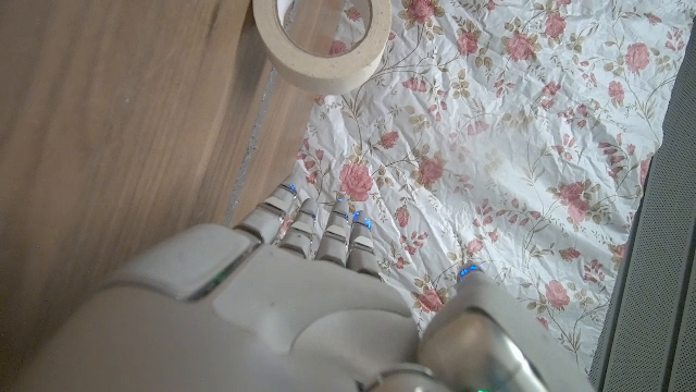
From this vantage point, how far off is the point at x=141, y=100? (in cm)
12.5 centimetres or so.
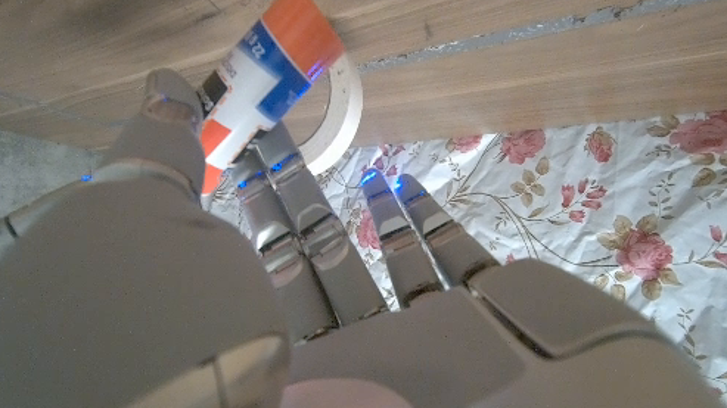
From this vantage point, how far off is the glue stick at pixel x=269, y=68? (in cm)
11.8 centimetres or so.
